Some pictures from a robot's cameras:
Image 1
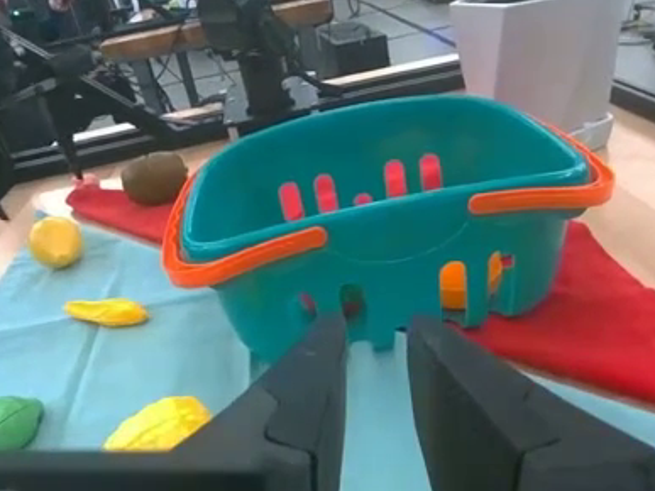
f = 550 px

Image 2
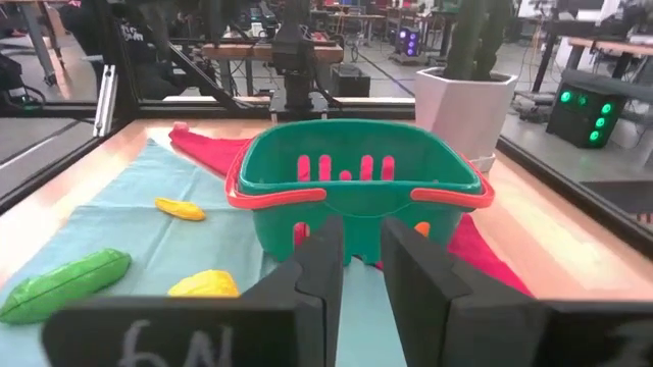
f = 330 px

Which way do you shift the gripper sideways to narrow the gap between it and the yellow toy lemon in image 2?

left

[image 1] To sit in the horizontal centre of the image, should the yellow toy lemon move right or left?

right

